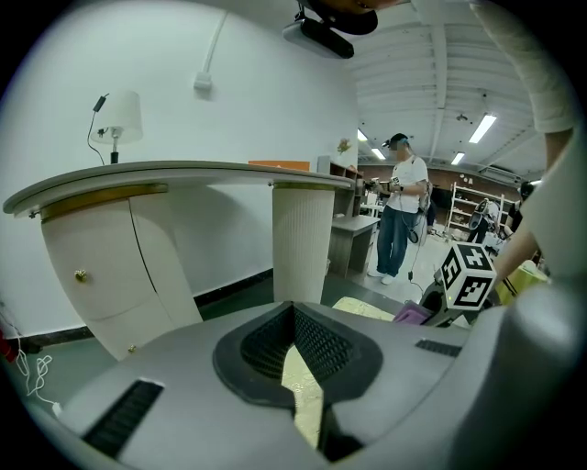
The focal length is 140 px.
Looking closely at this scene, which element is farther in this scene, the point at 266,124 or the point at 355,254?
the point at 355,254

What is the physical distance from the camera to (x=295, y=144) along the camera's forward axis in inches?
38.53

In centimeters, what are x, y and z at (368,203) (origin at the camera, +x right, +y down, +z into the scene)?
(210.5, -85.3, 339.8)

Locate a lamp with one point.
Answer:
[120, 118]

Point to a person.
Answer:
[401,216]

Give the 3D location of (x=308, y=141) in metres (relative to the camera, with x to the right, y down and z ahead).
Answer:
(0.159, -0.804, 1.058)

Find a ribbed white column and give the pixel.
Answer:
(303,241)

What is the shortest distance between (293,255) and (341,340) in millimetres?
525

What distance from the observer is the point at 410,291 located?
1.289 metres

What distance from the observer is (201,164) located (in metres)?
0.214

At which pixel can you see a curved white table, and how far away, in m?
[184,175], 0.204 m

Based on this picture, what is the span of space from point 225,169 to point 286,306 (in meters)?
0.281

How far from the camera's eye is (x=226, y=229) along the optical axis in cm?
78.7

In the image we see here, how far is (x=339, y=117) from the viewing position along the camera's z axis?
1.253 meters

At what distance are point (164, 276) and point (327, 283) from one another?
41.64 inches

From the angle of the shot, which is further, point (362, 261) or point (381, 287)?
point (362, 261)

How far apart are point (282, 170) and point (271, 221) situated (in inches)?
26.67

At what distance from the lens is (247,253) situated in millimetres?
929

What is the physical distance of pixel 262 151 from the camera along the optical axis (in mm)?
823

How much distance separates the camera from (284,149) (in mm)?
926

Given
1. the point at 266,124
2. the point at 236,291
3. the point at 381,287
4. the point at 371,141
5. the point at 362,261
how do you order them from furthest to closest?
the point at 371,141, the point at 362,261, the point at 381,287, the point at 236,291, the point at 266,124
